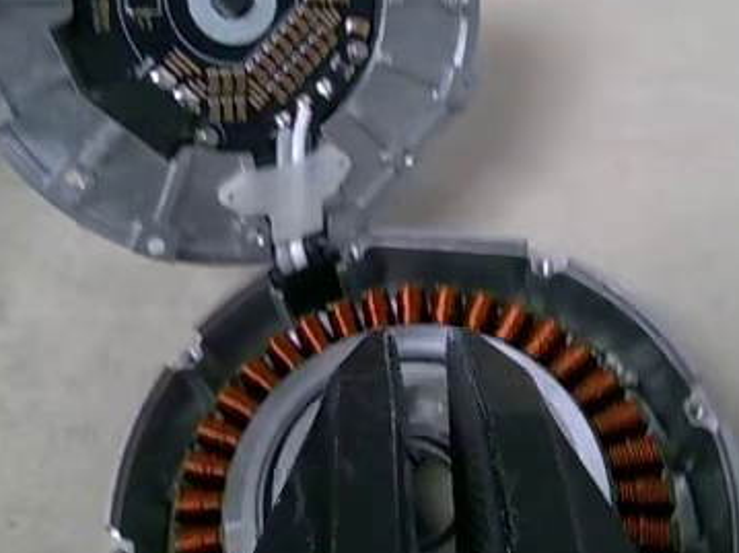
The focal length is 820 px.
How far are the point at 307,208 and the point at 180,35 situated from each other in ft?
0.114

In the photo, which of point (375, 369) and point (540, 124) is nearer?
point (375, 369)

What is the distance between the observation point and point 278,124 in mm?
116

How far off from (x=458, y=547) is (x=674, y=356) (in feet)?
0.143

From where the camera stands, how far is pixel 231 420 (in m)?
0.110

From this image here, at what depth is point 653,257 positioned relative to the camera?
0.152 metres

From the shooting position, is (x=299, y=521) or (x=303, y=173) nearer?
(x=299, y=521)

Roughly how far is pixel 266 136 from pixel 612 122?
79 millimetres

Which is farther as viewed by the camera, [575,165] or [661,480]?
[575,165]

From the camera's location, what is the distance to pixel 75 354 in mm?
156

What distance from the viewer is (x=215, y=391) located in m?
0.112

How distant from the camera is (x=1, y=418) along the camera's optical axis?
0.496ft

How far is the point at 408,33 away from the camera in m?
0.125

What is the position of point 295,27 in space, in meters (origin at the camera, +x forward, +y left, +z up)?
(0.123, 0.011, 0.038)

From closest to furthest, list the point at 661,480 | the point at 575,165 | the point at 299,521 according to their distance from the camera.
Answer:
the point at 299,521, the point at 661,480, the point at 575,165

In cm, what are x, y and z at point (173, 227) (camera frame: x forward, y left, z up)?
(11.3, 2.7, 0.7)

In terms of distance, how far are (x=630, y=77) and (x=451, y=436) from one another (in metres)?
0.106

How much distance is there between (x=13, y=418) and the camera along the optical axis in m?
0.151

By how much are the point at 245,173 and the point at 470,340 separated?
0.041 meters

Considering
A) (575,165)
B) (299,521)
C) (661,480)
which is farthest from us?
(575,165)

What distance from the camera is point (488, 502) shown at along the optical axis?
2.94 inches

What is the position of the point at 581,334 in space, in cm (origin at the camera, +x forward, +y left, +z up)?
(11.2, -2.9, -0.8)

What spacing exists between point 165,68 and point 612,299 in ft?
0.236
